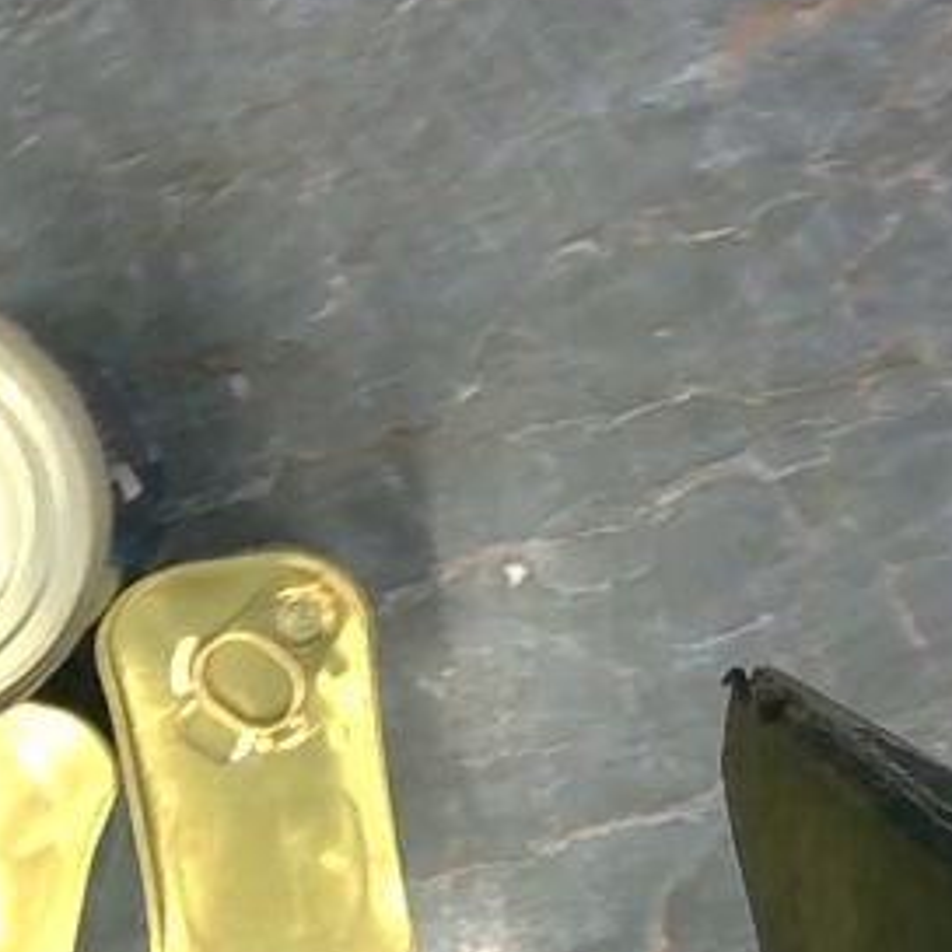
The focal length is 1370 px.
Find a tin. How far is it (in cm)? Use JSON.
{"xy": [232, 663], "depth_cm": 27.8}
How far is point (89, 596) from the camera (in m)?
0.221
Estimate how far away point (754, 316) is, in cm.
32.6
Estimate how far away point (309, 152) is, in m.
0.317
